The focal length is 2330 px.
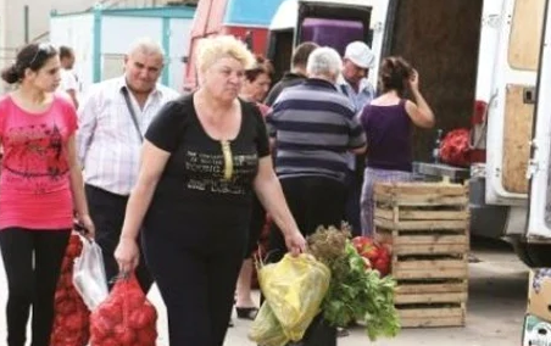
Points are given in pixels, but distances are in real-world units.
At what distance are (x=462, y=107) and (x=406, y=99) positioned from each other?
3.41 m

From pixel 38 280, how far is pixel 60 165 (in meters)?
0.61

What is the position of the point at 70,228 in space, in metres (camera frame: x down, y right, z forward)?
(0.29, -1.06, 11.99)

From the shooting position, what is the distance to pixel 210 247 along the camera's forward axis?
10.1 metres

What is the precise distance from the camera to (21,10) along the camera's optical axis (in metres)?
49.1

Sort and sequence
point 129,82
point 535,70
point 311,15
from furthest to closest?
point 311,15
point 535,70
point 129,82

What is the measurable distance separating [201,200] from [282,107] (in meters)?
4.91

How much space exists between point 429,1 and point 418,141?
4.35 ft

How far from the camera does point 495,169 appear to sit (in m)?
15.9

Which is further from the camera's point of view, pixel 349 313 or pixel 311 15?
pixel 311 15

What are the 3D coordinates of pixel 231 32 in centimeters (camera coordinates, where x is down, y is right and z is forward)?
(-183, -58, 3022)

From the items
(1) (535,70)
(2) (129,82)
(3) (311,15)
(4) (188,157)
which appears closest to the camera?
(4) (188,157)

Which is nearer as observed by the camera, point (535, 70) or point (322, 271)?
point (322, 271)

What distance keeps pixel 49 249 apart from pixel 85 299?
348mm

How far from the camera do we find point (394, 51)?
62.2 ft

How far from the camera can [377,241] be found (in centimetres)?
1588

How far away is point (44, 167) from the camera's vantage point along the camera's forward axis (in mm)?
11916

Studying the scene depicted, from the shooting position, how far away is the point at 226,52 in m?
10.2

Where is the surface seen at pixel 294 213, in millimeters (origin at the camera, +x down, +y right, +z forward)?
(263, 122, 14984)

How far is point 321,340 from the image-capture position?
10.7 m

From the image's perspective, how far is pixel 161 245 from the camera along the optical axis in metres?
10.1

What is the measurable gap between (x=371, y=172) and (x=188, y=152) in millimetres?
6780
